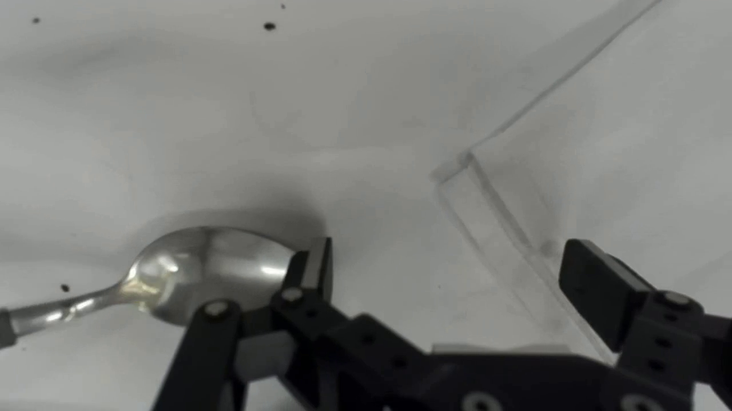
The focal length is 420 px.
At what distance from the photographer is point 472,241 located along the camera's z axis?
0.573ft

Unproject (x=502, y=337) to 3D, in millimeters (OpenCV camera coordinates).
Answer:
(62, 60, 193)

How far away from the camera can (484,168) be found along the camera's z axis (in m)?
0.162

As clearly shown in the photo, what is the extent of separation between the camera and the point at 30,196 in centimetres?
14.4

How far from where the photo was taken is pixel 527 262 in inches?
7.17

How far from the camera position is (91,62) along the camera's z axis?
0.134 m

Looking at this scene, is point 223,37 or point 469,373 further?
point 223,37

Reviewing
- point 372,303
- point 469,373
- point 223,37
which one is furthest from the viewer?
point 372,303

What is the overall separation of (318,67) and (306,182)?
0.041 metres

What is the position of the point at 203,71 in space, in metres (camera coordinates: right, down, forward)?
(-0.054, -0.045, 0.139)

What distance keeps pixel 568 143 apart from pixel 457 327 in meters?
0.091

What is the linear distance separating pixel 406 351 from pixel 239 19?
0.375 ft

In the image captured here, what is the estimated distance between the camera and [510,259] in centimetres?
18.0

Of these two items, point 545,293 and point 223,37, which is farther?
point 545,293

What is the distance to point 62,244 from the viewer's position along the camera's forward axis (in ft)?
0.494

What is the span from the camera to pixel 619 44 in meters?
0.154

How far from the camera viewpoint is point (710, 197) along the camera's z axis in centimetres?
18.1

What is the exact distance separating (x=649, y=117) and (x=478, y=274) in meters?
0.091

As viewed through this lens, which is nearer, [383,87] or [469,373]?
[469,373]

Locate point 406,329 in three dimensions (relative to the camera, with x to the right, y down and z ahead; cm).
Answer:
(1.7, 5.4, 18.5)

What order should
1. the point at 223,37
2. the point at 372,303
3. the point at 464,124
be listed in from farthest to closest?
the point at 372,303, the point at 464,124, the point at 223,37

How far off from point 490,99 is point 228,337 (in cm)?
12.0

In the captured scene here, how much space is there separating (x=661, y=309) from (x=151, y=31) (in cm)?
17.1
